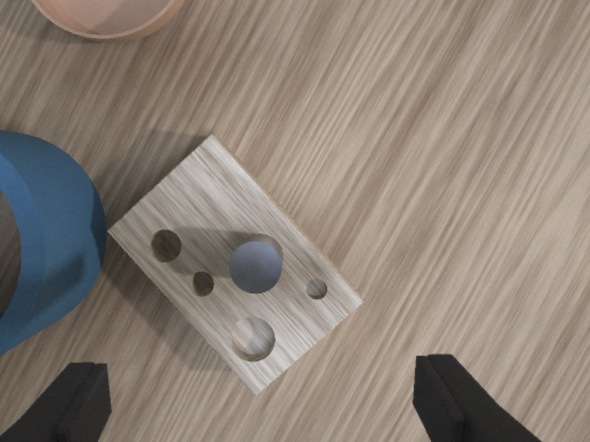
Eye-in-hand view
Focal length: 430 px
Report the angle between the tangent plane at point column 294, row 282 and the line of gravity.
90°.
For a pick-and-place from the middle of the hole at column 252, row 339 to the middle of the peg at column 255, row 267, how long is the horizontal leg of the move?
33 millimeters.
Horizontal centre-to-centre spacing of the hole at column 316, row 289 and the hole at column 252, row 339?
33 millimeters.
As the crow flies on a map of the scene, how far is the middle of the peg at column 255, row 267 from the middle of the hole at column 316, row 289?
26 millimeters.
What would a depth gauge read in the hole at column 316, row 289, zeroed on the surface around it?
5 millimeters.
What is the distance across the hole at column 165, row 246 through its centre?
13 millimeters.
